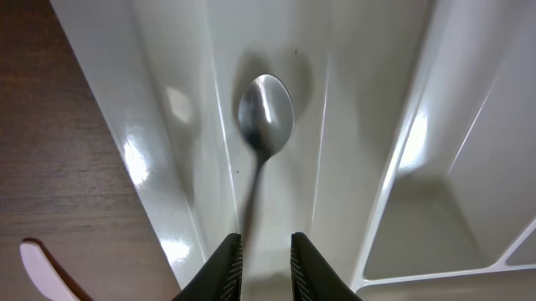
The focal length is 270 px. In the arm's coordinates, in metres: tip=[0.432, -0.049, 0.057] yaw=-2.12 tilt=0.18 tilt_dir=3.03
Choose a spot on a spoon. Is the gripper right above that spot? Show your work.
Spoon: at (265, 104)
Going straight down, the gripper lands at: (258, 149)
Offset right in the image: about 0.003 m
Offset up in the image: about 0.025 m
Image right, in the arm's axes = (cos(yaw), sin(yaw)) = (cos(-2.12), sin(-2.12)) = (-0.522, -0.853)
Image up, in the arm's axes = (-sin(yaw), cos(yaw)) = (0.853, -0.522)
Move = offset right * image right + offset up * image up = 0.003 * (-0.522, -0.853) + 0.025 * (0.853, -0.522) = (0.020, -0.016) m
Target = tip + move = (0.432, -0.049) + (0.020, -0.016) = (0.452, -0.065) m
Length of the move = sqrt(0.020^2 + (-0.016)^2) = 0.026 m
Lined up (within 0.02 m)? 0.026 >= 0.02, so no
